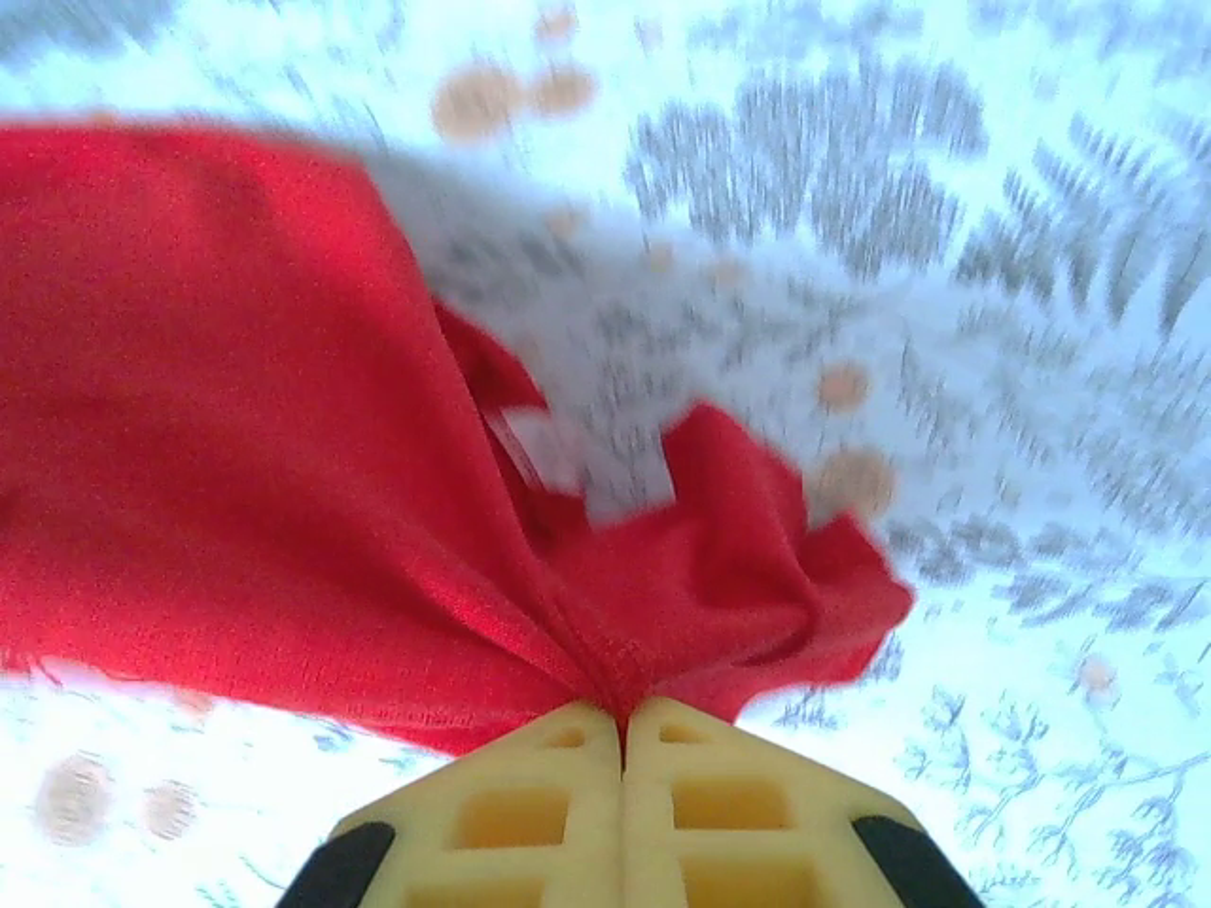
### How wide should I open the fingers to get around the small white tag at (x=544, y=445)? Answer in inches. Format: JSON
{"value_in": 1.1}

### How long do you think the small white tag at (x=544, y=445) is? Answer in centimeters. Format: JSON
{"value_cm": 4.4}

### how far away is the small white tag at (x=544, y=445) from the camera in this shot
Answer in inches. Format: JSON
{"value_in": 11.8}

